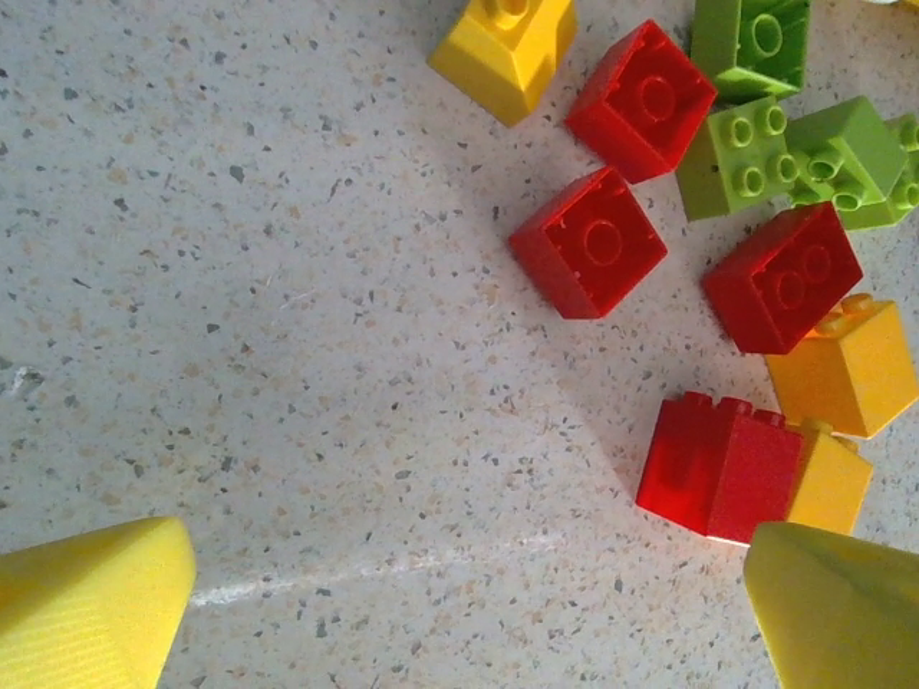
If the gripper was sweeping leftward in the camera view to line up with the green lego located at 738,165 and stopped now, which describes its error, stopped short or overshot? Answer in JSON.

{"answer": "overshot"}

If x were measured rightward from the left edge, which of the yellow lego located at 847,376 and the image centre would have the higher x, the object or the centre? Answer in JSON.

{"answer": "the object"}

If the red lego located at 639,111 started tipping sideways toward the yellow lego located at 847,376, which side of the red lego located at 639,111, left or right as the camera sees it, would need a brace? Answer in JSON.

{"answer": "right"}

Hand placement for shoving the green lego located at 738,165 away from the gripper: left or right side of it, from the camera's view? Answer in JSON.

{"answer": "left"}

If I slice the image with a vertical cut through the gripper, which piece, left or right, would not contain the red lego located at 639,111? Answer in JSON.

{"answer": "left"}

